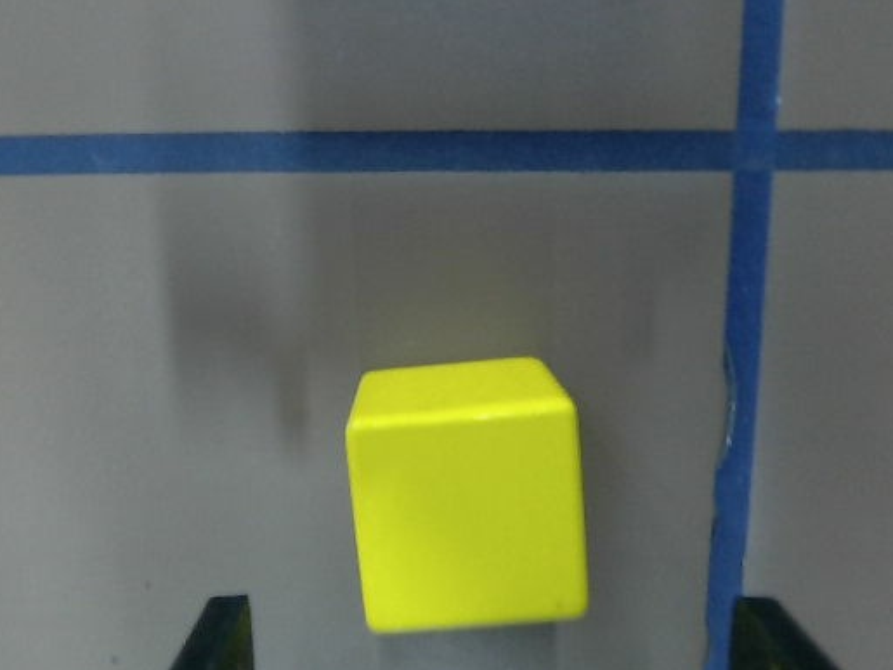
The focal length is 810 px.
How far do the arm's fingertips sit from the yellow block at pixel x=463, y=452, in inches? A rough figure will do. The gap is 1 in.
